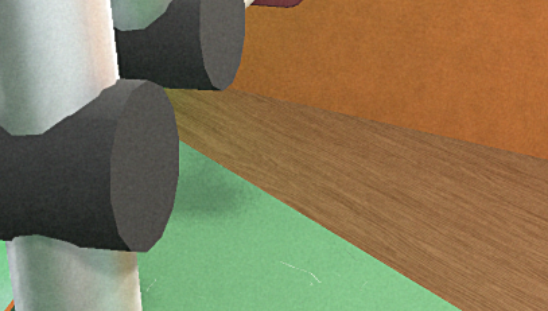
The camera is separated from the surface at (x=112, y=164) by 45.0 cm.
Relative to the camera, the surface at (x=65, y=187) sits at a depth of 45.5 cm.
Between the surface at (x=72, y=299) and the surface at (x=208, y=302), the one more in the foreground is the surface at (x=72, y=299).
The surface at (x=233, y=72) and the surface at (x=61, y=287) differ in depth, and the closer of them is the surface at (x=61, y=287).
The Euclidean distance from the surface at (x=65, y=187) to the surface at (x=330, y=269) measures 29.3 cm.
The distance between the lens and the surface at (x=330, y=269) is 71.0 cm.
